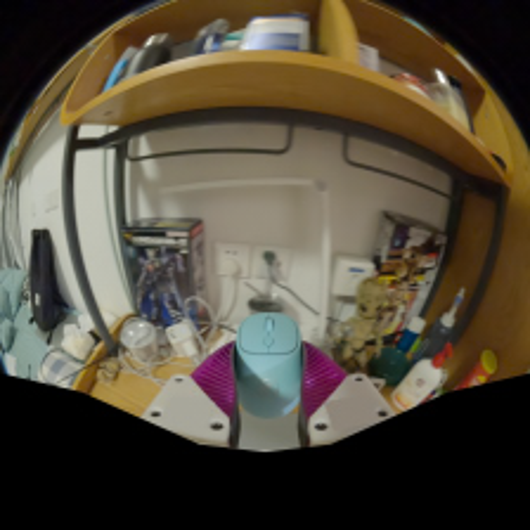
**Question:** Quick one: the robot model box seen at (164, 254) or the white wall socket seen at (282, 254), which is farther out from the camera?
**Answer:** It would be the white wall socket.

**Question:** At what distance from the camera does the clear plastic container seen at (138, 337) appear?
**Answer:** Close to 15 in.

